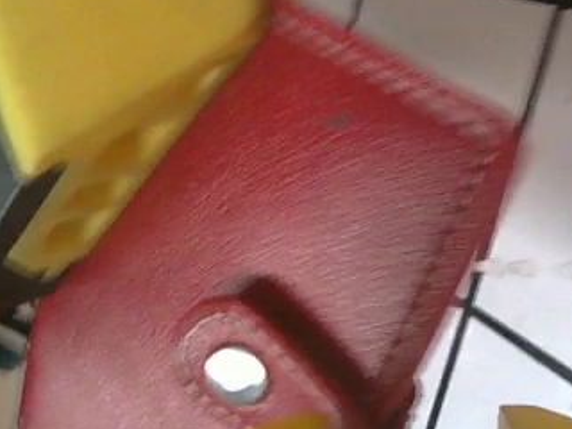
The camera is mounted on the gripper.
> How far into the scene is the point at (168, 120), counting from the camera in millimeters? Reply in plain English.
108 mm.
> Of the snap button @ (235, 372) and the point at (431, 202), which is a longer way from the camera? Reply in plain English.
Looks like the snap button @ (235, 372).
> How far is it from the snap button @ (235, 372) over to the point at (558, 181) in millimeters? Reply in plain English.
127 mm
